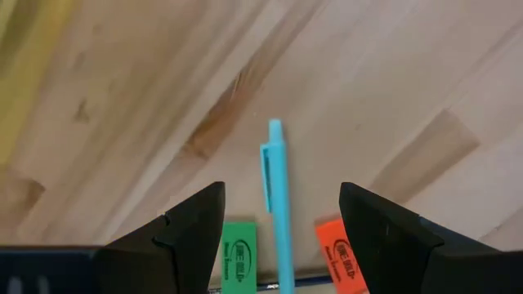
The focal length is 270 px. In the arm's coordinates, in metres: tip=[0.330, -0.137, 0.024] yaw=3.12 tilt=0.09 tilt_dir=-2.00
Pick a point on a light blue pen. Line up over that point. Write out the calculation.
Light blue pen: at (273, 152)
Where the gripper would land: (279, 165)
Offset right in the image ≈ -0.003 m
Offset up in the image ≈ 0.008 m
Image right, in the arm's axes = (cos(yaw), sin(yaw)) = (cos(3.12), sin(3.12)) = (-1.000, 0.022)
Image up, in the arm's axes = (-sin(yaw), cos(yaw)) = (-0.022, -1.000)
Move = offset right × image right + offset up × image up = -0.003 × (-1.000, 0.022) + 0.008 × (-0.022, -1.000) = (0.003, -0.008) m
Goal = tip + move = (0.330, -0.137) + (0.003, -0.008) = (0.333, -0.145) m
Length of the move = √(0.003² + (-0.008)²) = 0.009 m
Already lined up (within 0.02 m)? 0.009 < 0.02, so yes
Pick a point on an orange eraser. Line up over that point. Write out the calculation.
Orange eraser: at (337, 249)
Where the gripper would land: (279, 165)
Offset right in the image ≈ 0.036 m
Offset up in the image ≈ -0.054 m
Image right, in the arm's axes = (cos(yaw), sin(yaw)) = (cos(3.12), sin(3.12)) = (-1.000, 0.022)
Image up, in the arm's axes = (-sin(yaw), cos(yaw)) = (-0.022, -1.000)
Move = offset right × image right + offset up × image up = 0.036 × (-1.000, 0.022) + (-0.054) × (-0.022, -1.000) = (-0.035, 0.055) m
Goal = tip + move = (0.330, -0.137) + (-0.035, 0.055) = (0.295, -0.082) m
Length of the move = √((-0.035)² + 0.055²) = 0.065 m
Already lined up (within 0.02 m)? 0.065 ≥ 0.02, so no
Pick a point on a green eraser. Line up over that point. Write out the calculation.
Green eraser: at (239, 236)
Where the gripper would land: (279, 165)
Offset right in the image ≈ -0.023 m
Offset up in the image ≈ -0.045 m
Image right, in the arm's axes = (cos(yaw), sin(yaw)) = (cos(3.12), sin(3.12)) = (-1.000, 0.022)
Image up, in the arm's axes = (-sin(yaw), cos(yaw)) = (-0.022, -1.000)
Move = offset right × image right + offset up × image up = -0.023 × (-1.000, 0.022) + (-0.045) × (-0.022, -1.000) = (0.024, 0.044) m
Goal = tip + move = (0.330, -0.137) + (0.024, 0.044) = (0.354, -0.093) m
Length of the move = √(0.024² + 0.044²) = 0.050 m
Already lined up (within 0.02 m)? 0.050 ≥ 0.02, so no
